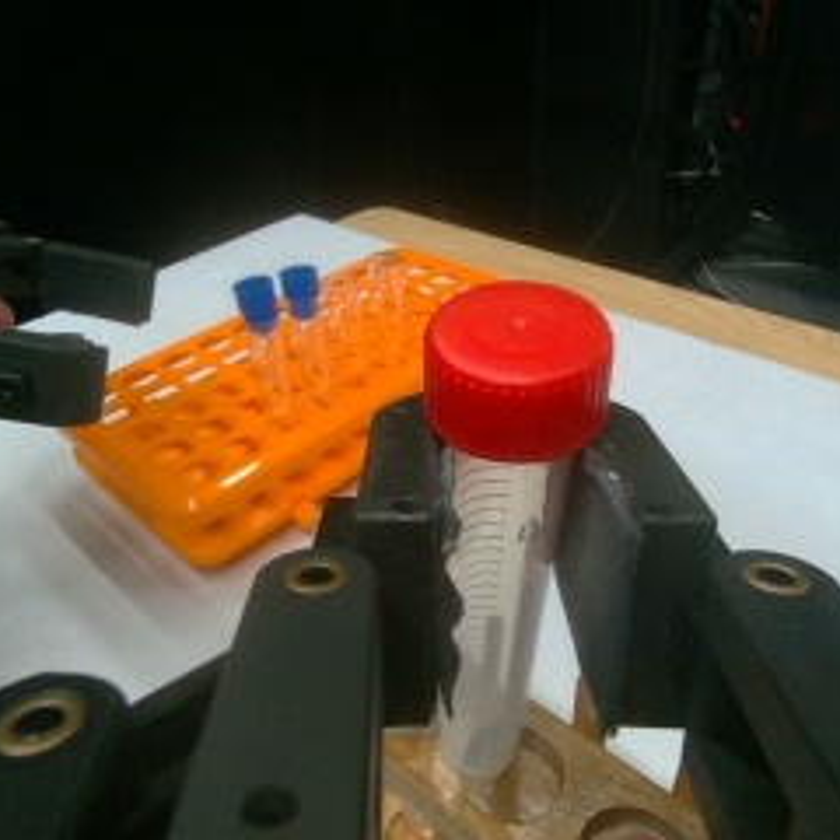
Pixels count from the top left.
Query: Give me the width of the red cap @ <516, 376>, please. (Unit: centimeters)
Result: The red cap @ <516, 376>: about 1.8 centimeters.
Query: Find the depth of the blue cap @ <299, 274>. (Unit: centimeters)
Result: I'd say 31.6 centimeters.
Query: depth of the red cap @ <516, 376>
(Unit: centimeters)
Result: Its depth is about 6.9 centimeters.
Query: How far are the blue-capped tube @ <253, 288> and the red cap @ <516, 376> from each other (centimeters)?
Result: Roughly 25.2 centimeters in a straight line.
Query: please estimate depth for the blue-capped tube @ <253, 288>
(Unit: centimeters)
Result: Approximately 30.4 centimeters.
